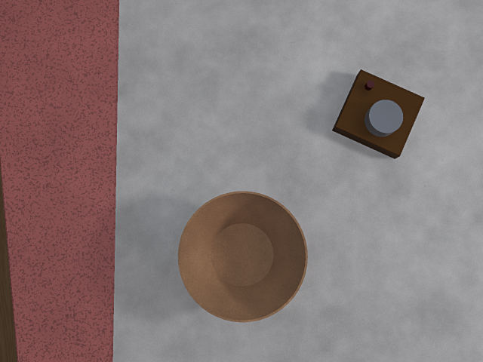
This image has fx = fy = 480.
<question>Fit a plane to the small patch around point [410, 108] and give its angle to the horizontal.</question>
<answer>Approximately 0°</answer>
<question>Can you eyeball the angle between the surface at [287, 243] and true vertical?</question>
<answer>Approximately 34°</answer>
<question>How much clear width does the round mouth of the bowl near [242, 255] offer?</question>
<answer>Approximately 111 mm</answer>
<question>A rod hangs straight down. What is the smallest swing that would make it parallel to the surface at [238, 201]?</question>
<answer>Approximately 31°</answer>
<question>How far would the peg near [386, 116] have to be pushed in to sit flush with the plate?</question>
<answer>Approximately 16 mm</answer>
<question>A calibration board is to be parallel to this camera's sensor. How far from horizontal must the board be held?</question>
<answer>Approximately 7°</answer>
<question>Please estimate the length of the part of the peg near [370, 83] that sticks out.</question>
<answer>Approximately 9 mm</answer>
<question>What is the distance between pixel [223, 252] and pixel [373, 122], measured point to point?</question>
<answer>Approximately 188 mm</answer>
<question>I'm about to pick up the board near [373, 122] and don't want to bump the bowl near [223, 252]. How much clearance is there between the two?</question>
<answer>Approximately 100 mm</answer>
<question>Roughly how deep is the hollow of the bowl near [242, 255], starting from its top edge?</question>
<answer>Approximately 40 mm</answer>
